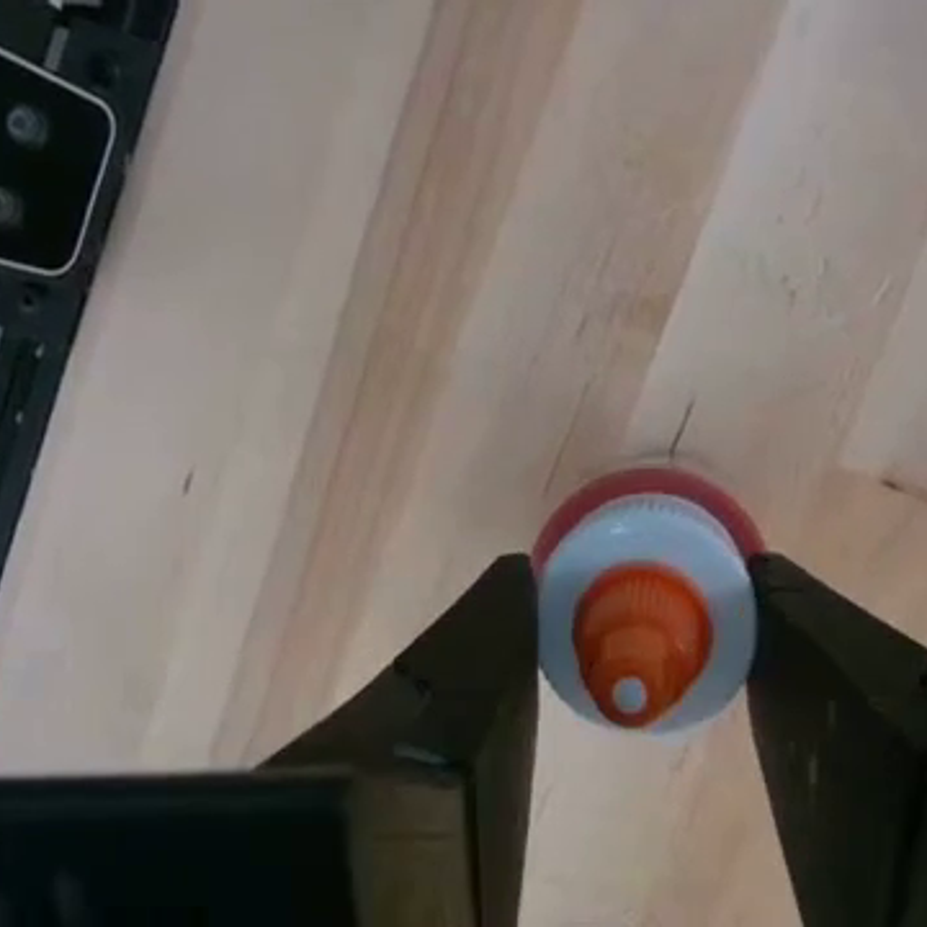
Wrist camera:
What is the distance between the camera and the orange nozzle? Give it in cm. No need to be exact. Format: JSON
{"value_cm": 9}
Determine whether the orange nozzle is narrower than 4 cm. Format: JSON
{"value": true}
